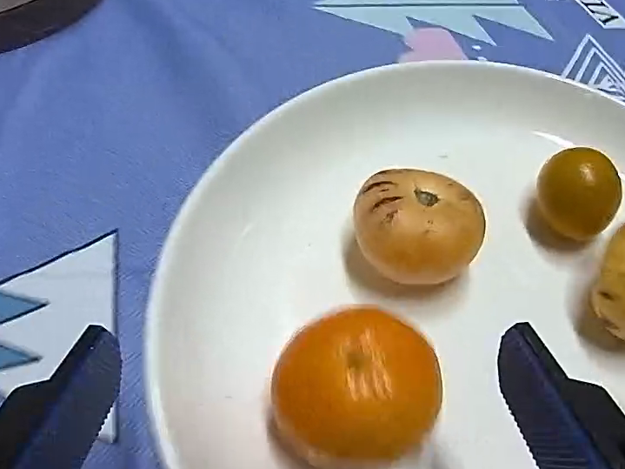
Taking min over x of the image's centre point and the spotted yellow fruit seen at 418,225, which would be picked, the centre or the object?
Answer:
the centre
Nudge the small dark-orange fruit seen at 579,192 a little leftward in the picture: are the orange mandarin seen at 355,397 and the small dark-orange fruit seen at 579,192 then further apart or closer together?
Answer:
closer together
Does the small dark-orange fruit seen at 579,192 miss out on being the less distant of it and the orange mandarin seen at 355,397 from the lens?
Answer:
yes
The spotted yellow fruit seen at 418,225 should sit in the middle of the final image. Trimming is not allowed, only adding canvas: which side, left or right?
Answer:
right
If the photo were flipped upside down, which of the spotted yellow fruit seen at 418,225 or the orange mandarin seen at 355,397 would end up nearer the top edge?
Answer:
the orange mandarin
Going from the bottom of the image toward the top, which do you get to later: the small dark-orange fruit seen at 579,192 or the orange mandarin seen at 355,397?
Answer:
the small dark-orange fruit
